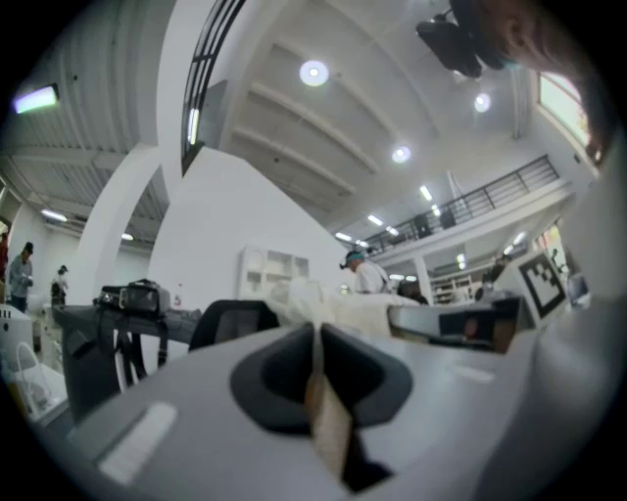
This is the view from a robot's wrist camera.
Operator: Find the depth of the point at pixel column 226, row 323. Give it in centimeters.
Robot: I'd say 27 centimetres.
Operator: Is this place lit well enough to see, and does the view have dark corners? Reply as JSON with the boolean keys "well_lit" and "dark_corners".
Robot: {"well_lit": true, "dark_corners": true}
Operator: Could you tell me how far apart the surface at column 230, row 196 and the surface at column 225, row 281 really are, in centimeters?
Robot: 128 centimetres
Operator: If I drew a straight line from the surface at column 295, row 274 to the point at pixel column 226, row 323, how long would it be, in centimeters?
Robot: roughly 187 centimetres
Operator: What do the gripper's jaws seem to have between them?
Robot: There is a thin, tan or brownish piece of something between the dark jaws, but I can't tell exactly what it is.
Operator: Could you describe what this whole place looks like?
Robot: It's a large, bright indoor space with white walls, a high ceiling with round and strip lights, and an upper level with a dark railing. A grey work surface fills the foreground, with more furniture and equipment behind it. A few people are standing in the background, some wearing caps or headgear.
